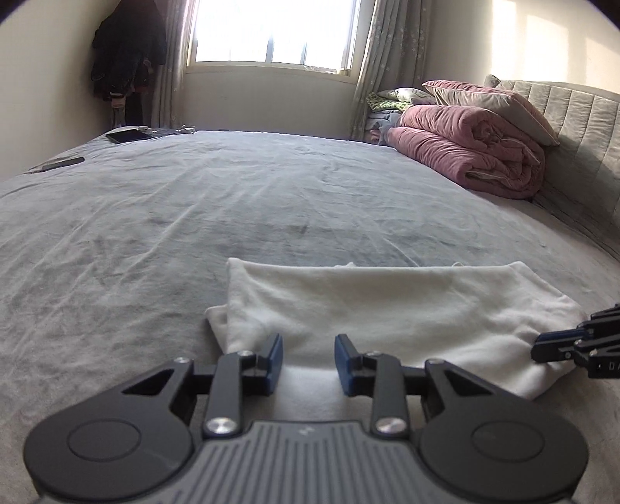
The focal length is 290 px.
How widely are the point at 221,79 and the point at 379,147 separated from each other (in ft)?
5.184

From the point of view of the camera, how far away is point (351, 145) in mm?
1227

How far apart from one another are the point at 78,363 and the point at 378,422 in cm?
19.1

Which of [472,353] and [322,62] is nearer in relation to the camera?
[472,353]

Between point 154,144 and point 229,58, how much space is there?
1.746m

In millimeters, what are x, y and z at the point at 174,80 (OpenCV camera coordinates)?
(-1036, -1526, 1749)

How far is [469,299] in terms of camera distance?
0.240 metres

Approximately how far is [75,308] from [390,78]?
2.601m

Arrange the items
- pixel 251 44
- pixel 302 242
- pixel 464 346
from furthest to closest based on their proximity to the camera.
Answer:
1. pixel 251 44
2. pixel 302 242
3. pixel 464 346

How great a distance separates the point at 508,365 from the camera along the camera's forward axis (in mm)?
176

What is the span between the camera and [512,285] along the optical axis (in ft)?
0.900

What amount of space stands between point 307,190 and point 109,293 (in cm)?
38.4

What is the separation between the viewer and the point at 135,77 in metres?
1.532

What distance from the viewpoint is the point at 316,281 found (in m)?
0.213

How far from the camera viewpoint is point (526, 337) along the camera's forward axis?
20.1cm

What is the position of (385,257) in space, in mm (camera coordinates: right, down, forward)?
(94, -18, 331)

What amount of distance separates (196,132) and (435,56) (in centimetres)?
214.2

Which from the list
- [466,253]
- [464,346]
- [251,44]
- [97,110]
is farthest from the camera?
[251,44]

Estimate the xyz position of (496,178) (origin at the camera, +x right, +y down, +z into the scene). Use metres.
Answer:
(0.705, -0.349, 0.858)

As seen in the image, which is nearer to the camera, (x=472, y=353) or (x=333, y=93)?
(x=472, y=353)

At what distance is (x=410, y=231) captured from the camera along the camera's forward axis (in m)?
0.416

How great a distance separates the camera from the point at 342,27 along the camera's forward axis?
1.889 m

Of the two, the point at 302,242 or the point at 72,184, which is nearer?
the point at 302,242
